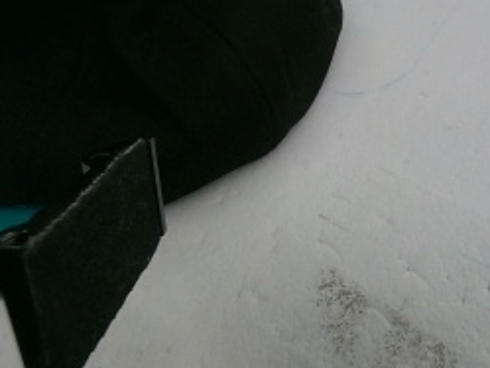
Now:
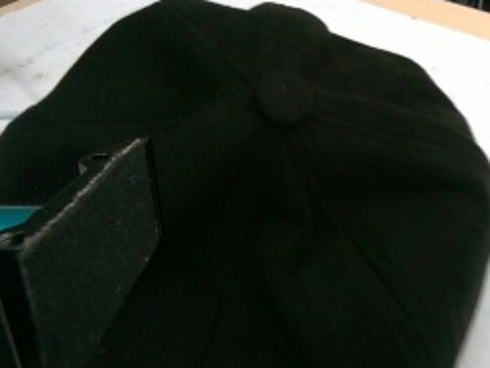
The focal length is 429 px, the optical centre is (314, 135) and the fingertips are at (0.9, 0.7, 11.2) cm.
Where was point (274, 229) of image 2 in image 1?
out of view
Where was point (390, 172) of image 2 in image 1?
out of view
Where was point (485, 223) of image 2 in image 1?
out of view
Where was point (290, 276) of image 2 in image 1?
[132, 34]
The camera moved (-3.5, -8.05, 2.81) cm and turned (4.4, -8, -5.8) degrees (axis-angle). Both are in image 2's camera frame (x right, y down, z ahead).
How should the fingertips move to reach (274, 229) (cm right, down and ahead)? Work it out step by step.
Same point in image 1: out of view, so can't triangulate
Depth by eye ≈ 15.4 cm
Right of the camera = (x - centre x) × depth / focal length = (274 - 314) × 15.4 / 429 = -1.4 cm
Down from the camera = (y - centre y) × depth / focal length = (229 - 135) × 15.4 / 429 = 3.4 cm
Offset = (right, down, depth) - fingertips = (-1.4, 3.4, 15.4) - (0.9, 0.7, 11.2) = (-2.3, 2.7, 4.2) cm
Between the fingers? no
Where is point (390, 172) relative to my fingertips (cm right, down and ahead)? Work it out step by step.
Same point in image 1: out of view, so can't triangulate
Depth by eye ≈ 16.1 cm
Right of the camera = (x - centre x) × depth / focal length = (390 - 314) × 16.1 / 429 = 2.9 cm
Down from the camera = (y - centre y) × depth / focal length = (172 - 135) × 16.1 / 429 = 1.4 cm
Offset = (right, down, depth) - fingertips = (2.9, 1.4, 16.1) - (0.9, 0.7, 11.2) = (2.0, 0.7, 4.9) cm
Between the fingers? no
